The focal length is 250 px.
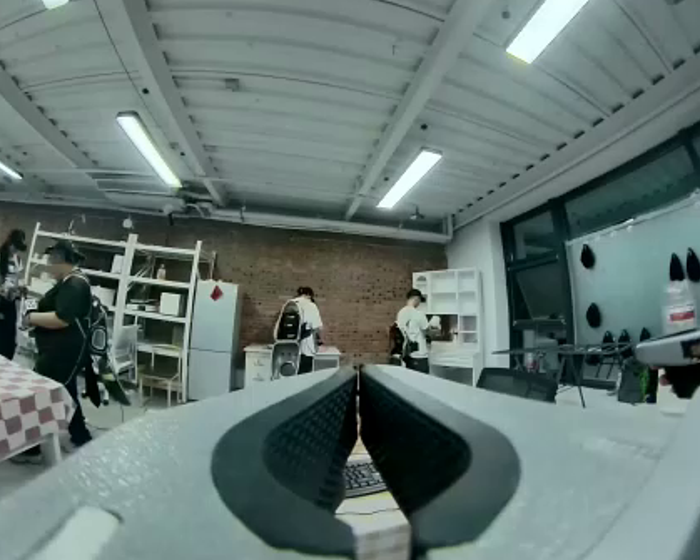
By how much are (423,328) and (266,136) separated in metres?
2.825

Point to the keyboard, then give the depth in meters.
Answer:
(361, 475), 0.707 meters

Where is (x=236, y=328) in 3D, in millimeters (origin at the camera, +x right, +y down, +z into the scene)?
(-1485, 661, 3203)

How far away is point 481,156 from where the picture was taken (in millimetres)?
2361

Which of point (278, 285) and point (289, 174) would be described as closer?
point (289, 174)

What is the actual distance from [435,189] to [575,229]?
1907mm

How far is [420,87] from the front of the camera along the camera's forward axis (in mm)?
1364

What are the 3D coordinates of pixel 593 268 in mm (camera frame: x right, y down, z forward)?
(2726, -31, 2156)

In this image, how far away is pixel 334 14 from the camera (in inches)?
39.79

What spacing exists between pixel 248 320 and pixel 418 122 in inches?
132.87

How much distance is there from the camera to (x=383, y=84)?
61.37 inches

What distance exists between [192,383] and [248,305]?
1320mm

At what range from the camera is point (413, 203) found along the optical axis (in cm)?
366.6

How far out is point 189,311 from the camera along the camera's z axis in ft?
9.392

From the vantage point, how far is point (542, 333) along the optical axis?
2.868 m

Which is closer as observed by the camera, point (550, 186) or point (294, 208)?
point (550, 186)

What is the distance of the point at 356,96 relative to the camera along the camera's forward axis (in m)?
1.698

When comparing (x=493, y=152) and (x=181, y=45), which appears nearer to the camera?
(x=181, y=45)
